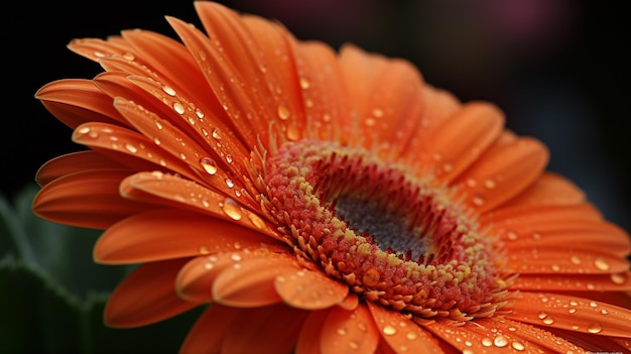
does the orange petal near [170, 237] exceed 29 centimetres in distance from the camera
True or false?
False
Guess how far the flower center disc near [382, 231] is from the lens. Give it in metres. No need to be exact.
0.20 metres
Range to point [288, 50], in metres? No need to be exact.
0.21 metres
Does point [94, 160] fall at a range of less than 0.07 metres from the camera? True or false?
False
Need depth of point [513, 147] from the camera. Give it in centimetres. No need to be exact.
23 centimetres
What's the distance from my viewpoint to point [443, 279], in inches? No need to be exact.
7 inches
